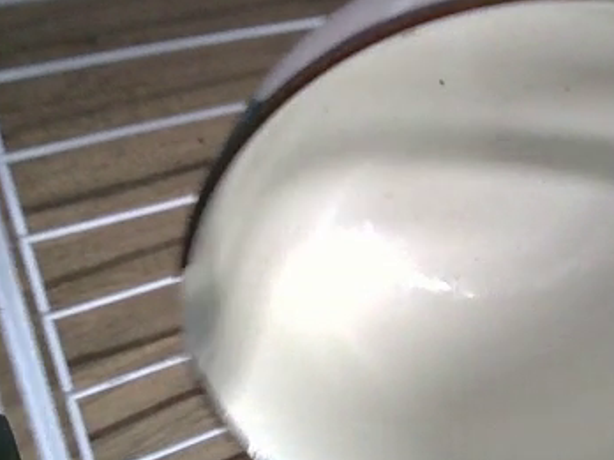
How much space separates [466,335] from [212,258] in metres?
0.056

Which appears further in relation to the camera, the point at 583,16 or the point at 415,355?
the point at 415,355

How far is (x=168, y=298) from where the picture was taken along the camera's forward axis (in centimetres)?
28.4

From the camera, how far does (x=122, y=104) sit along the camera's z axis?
11.35 inches

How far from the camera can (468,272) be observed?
0.436 ft

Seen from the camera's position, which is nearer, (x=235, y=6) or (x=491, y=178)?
(x=491, y=178)

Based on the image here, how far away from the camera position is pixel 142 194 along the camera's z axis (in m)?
0.286

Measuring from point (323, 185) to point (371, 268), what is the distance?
0.89 inches

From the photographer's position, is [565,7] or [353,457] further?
[353,457]

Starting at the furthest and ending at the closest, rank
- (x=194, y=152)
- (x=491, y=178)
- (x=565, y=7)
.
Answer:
(x=194, y=152) > (x=491, y=178) > (x=565, y=7)

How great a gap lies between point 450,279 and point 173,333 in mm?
172

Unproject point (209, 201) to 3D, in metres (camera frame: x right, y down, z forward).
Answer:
(-0.015, -0.004, 0.104)

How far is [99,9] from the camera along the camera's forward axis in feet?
0.954

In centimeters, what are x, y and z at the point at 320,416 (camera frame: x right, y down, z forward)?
(0.3, 3.7, 13.7)

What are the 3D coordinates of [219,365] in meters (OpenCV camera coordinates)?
(-0.016, 0.024, 0.127)

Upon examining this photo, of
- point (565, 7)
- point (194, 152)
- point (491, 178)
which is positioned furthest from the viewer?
point (194, 152)

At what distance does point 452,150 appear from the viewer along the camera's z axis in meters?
0.116

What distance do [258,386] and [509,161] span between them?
0.204 feet

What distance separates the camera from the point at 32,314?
0.264 m

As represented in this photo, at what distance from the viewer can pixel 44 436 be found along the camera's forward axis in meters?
0.257

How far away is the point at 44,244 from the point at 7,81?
66mm

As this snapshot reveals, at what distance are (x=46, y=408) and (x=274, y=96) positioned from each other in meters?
0.203

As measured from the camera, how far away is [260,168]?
0.343ft
